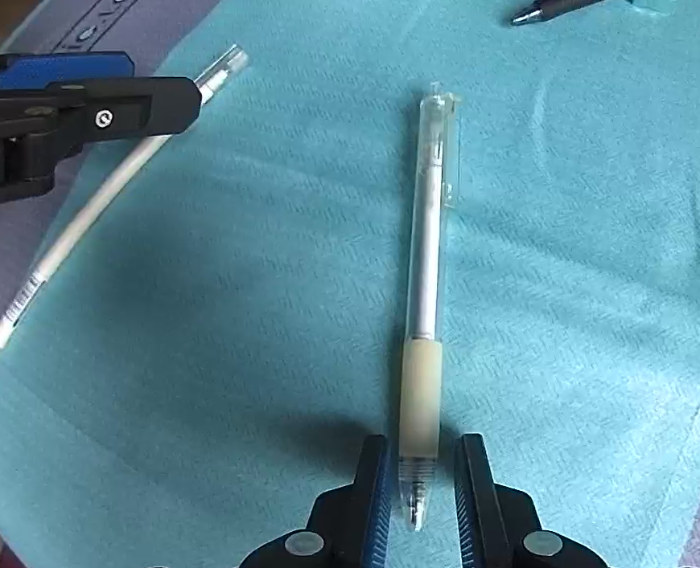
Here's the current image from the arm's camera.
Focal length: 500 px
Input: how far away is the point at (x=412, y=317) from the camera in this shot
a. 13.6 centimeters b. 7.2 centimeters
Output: a. 13.6 centimeters
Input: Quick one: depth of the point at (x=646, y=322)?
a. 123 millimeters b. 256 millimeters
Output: a. 123 millimeters
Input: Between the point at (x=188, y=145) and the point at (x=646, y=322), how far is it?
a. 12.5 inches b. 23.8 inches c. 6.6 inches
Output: c. 6.6 inches
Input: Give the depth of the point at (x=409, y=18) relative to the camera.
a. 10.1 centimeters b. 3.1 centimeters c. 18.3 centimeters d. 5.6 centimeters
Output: c. 18.3 centimeters
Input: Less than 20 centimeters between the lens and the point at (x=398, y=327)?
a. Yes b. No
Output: a. Yes
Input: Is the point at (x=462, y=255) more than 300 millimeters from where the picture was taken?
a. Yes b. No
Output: b. No
